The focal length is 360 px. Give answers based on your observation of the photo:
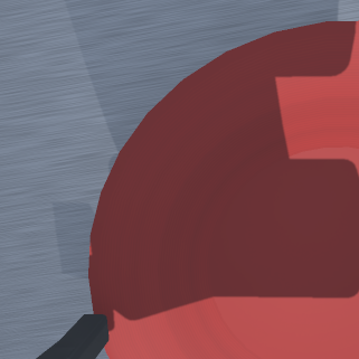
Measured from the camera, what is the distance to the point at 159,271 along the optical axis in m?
0.123

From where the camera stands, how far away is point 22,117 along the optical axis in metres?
0.139

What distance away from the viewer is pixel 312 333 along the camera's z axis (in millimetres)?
122

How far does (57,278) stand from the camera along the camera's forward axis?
5.85 inches

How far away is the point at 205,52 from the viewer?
118 mm

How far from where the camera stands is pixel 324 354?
0.122 metres

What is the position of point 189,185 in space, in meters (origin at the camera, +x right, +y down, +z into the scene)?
(0.005, 0.002, 0.116)

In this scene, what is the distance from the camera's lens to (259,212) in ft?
0.388

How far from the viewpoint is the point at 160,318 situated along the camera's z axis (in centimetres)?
12.5

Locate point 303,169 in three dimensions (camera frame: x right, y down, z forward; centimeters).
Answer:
(4.2, -0.3, 11.2)
